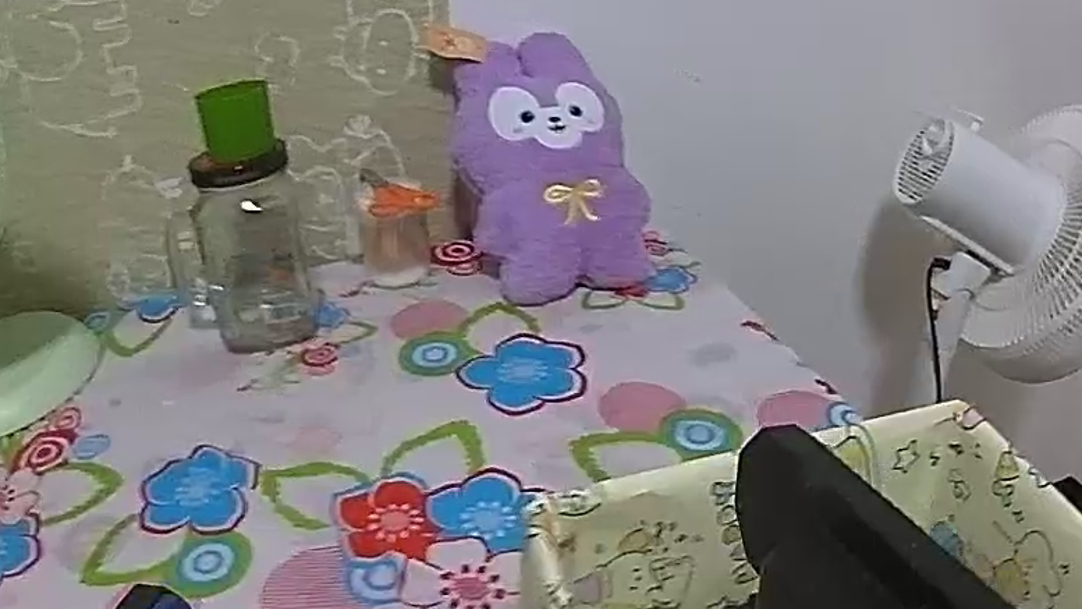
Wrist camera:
### To pick up the purple plush toy near 564,211, how wide is it across?
My estimate is 11.6 cm.

### Tell me how far into the scene the box near 641,556 sits, measured from the camera.
31.4 cm or so.

### Calculate the distance from the purple plush toy near 564,211 to the box near 641,556.
About 35.3 cm.

